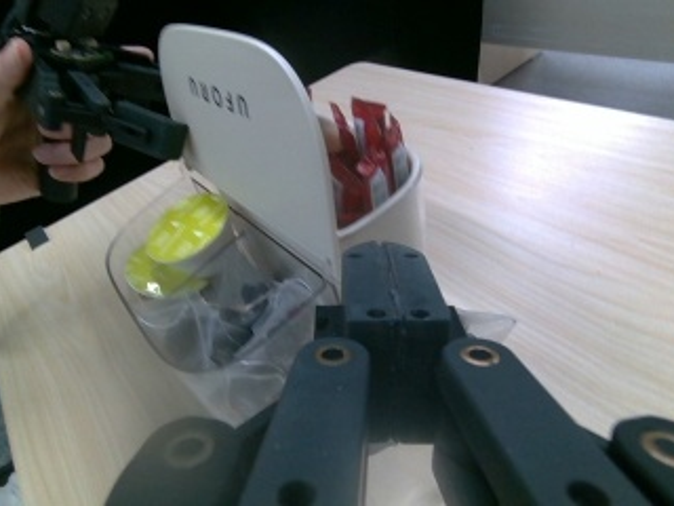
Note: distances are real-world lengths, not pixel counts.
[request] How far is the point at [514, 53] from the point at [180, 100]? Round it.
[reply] 215 centimetres.
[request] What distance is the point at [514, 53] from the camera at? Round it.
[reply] 204 centimetres.
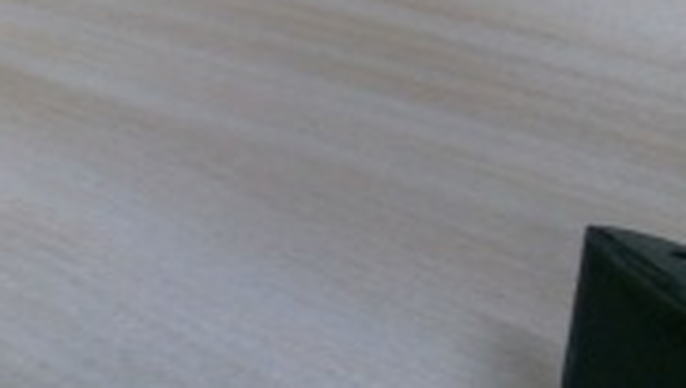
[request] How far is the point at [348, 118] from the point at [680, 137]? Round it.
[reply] 5 centimetres.
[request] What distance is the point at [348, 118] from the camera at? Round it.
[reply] 14 centimetres.
